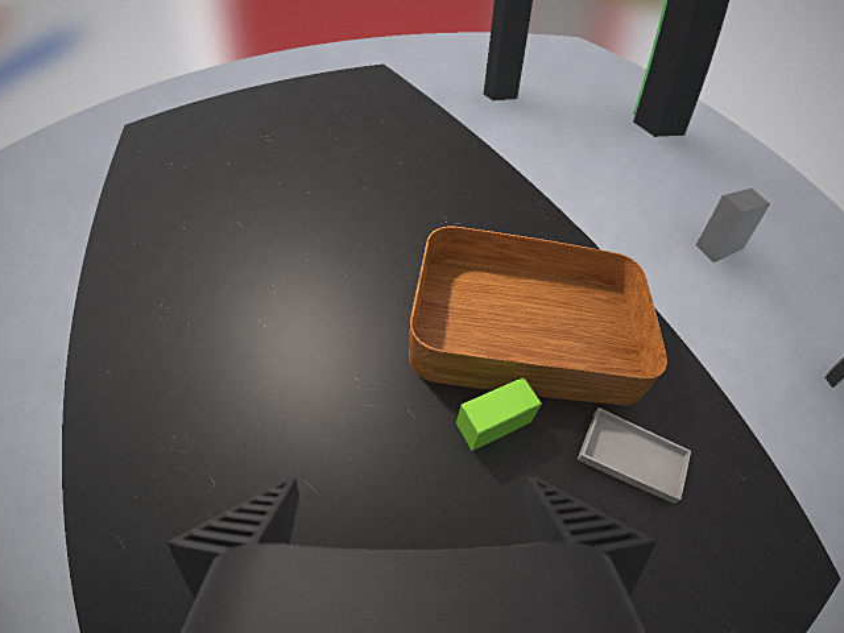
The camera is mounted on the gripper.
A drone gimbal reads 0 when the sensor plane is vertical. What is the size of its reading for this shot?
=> 50 degrees
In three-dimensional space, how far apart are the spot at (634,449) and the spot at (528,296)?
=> 18.2 centimeters
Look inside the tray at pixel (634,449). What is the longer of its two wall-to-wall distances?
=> 9.2 centimeters
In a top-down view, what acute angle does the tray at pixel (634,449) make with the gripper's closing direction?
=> 31 degrees
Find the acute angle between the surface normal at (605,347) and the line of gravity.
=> 0 degrees
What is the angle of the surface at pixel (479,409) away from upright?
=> 90 degrees
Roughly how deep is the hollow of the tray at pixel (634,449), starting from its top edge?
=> 0.8 centimeters
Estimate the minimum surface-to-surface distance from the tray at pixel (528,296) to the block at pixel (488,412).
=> 0.4 centimeters
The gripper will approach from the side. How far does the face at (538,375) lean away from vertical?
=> 0 degrees
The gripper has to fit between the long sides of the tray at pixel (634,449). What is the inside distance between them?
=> 4.4 centimeters
